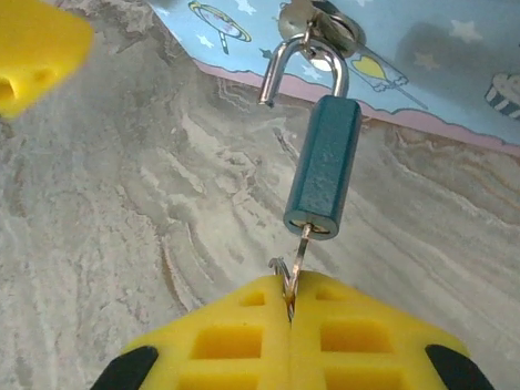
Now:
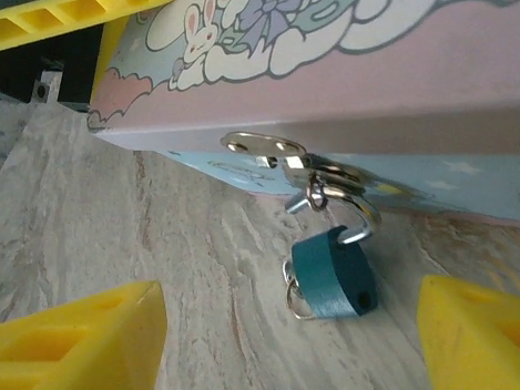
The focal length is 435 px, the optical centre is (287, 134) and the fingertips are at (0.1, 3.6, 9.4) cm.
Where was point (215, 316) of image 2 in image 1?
[136, 271]
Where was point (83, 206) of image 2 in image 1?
out of view
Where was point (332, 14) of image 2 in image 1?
out of view
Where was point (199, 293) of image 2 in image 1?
[108, 250]
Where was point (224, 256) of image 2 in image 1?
[147, 205]
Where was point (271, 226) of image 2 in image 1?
[212, 167]
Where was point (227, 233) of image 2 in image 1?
[150, 181]
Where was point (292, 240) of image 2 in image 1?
[243, 176]
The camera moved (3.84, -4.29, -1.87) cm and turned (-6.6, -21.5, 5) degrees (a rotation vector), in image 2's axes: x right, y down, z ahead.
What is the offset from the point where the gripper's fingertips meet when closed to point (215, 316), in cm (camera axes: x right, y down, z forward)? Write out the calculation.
Match in image 1: (136, 271)
Lens distortion: small
Corrected for the turn = (136, 271) rotated by (6.6, 21.5, -5) degrees = (316, 217)
Disparity in x = 316 - 215 = 101 px
Pixels from centre = 316 - 287 = 29 px
Depth = (focal length × move right - pixels from centre × move ahead) / disparity = (435 × 3.84 - 29 × (-1.87)) / 101 = (1670.4 - (-54.23)) / 101 = 1724.63 / 101 = 17.1 cm
Right of the camera = (x - centre x) × depth / focal length = (215 - 287) × 17.1 / 435 = -2.8 cm
Down from the camera = (y - centre y) × depth / focal length = (316 - 134) × 17.1 / 435 = 7.2 cm
From the fingertips = (right, down, depth) - fingertips = (-2.8, 7.2, 17.1) - (0.1, 3.6, 9.4) = (-2.9, 3.6, 7.7) cm
Between the fingers? no
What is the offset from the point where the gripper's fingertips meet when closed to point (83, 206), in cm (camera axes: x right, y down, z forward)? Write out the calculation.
Match in image 1: out of view, so can't triangulate
Depth by eye ≈ 31.3 cm
Right of the camera = (x - centre x) × depth / focal length = (83 - 287) × 31.3 / 435 = -14.7 cm
Down from the camera = (y - centre y) × depth / focal length = (206 - 134) × 31.3 / 435 = 5.2 cm
From the fingertips = (right, down, depth) - fingertips = (-14.7, 5.2, 31.3) - (0.1, 3.6, 9.4) = (-14.8, 1.6, 21.9) cm
Between the fingers? no
